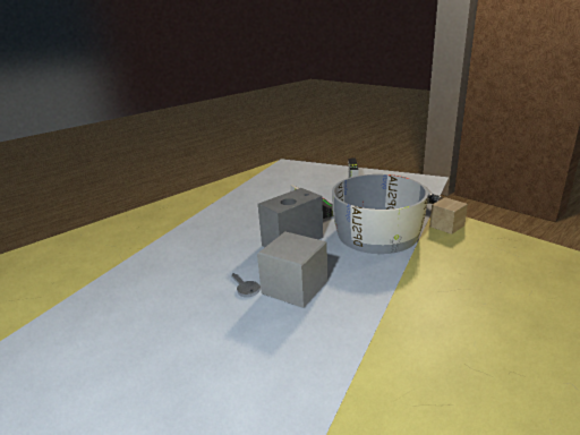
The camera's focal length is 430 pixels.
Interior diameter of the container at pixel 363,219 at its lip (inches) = 4.0
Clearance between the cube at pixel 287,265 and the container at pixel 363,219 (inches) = 2.5
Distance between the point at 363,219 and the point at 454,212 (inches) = 4.7
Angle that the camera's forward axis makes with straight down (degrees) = 64
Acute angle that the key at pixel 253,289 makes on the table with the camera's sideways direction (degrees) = 38
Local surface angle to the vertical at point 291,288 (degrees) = 0
